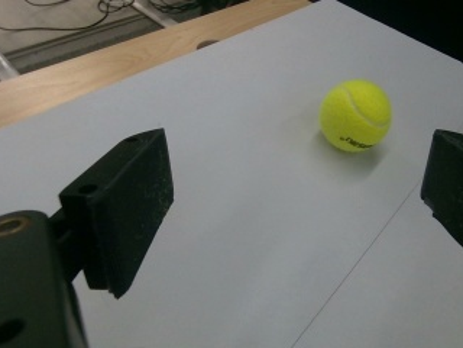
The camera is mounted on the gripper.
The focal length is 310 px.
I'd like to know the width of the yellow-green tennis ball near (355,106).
6.2cm
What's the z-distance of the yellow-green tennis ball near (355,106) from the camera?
26.4cm
